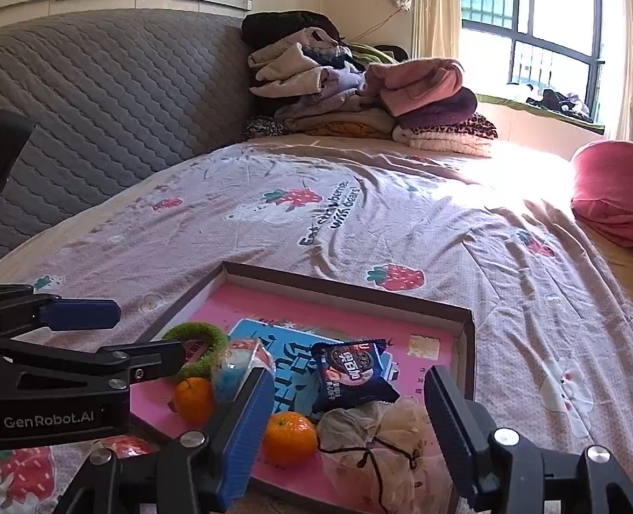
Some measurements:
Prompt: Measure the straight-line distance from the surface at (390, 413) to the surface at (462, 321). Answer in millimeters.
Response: About 164 mm.

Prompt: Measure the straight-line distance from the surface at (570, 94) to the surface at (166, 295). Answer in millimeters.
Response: About 3519 mm.

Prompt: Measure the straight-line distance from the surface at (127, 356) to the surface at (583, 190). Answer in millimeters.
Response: About 870 mm.

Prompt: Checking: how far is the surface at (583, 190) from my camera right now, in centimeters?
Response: Somewhere near 58.4 cm.

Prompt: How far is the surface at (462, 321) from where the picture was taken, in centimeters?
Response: Its depth is about 31.5 cm.

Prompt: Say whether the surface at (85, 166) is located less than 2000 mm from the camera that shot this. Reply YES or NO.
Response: YES

